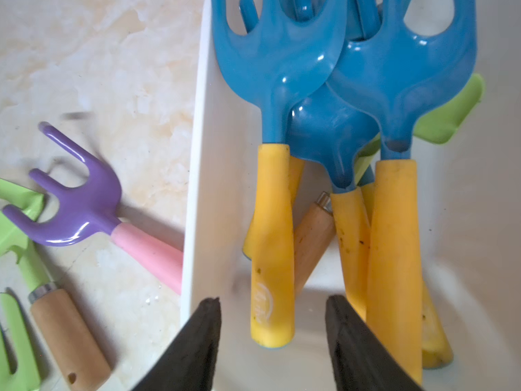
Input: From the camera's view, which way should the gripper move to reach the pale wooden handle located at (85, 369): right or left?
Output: left
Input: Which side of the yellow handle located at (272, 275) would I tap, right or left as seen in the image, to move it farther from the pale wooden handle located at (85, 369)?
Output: left
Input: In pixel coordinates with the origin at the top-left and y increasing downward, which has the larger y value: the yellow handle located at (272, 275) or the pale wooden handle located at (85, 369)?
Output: the pale wooden handle
